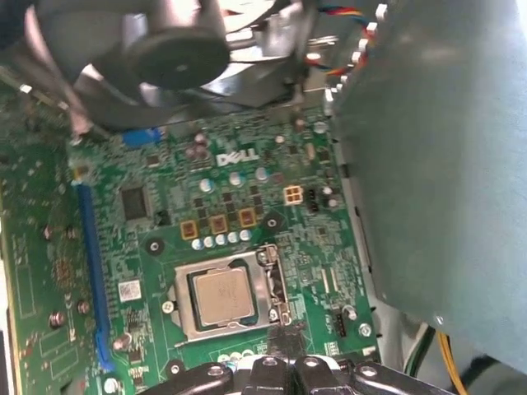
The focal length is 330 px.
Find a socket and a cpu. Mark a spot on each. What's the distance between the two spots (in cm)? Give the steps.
Socket: at (182, 327), depth ≈ 19.7 cm
Cpu: at (224, 297), depth ≈ 19.5 cm
Difference across the image ≈ 3.2 cm
Depth difference = 19.7 - 19.5 = 0.2 cm
Straight-line distance = √(difference across the image² + depth difference²) = √(3.2² + 0.2²) = 3.2 cm
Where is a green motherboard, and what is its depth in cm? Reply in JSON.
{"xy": [207, 214], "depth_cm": 20.5}
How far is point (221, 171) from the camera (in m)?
0.209
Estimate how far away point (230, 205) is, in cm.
20.6
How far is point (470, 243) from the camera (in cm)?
10.9
